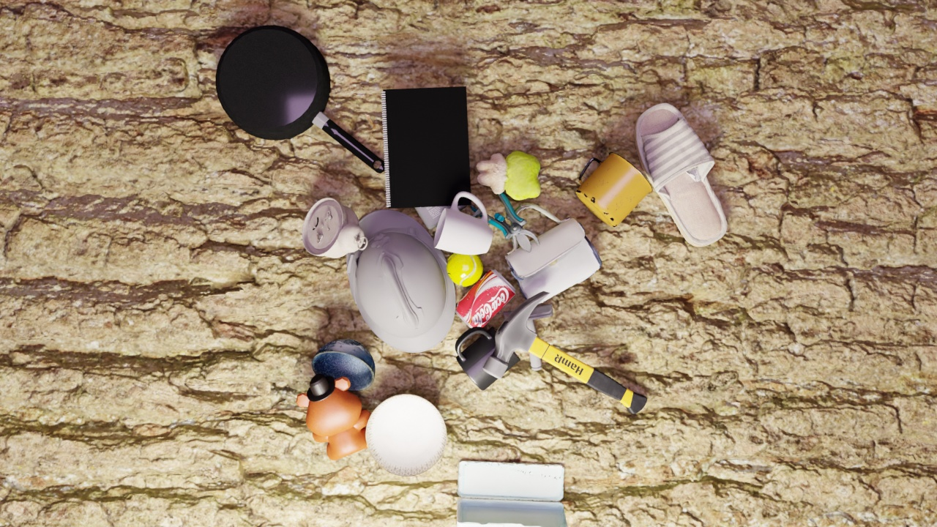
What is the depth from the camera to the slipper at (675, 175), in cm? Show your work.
Edge pixels: (644, 111), (722, 237)
Real size across the line of sight ≈ 26.8 cm
Apparent size = √((722 − 644)² + (237 − 111)²) = 148 px
Focal length ≈ 670 px
Depth = focal length × real size ÷ apparent size = 670 × 26.8 ÷ 148 = 121.3 cm
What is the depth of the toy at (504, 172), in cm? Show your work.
Edge pixels: (476, 167), (540, 167)
Real size across the line of sight ≈ 11.6 cm
Apparent size = 540 − 476 = 64 px
Depth = focal length × real size ÷ apparent size = 670 × 11.6 ÷ 64 = 121.4 cm
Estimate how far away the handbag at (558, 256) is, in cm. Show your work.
Edge pixels: (522, 205), (568, 289)
Real size across the line of sight ≈ 17.1 cm
Apparent size = √((568 − 522)² + (289 − 205)²) = 96 px
Depth = focal length × real size ÷ apparent size = 670 × 17.1 ÷ 96 = 119.3 cm
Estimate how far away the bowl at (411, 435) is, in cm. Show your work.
Edge pixels: (406, 393), (406, 476)
Real size across the line of sight ≈ 14.9 cm
Apparent size = 476 − 393 = 83 px
Depth = focal length × real size ÷ apparent size = 670 × 14.9 ÷ 83 = 120.3 cm
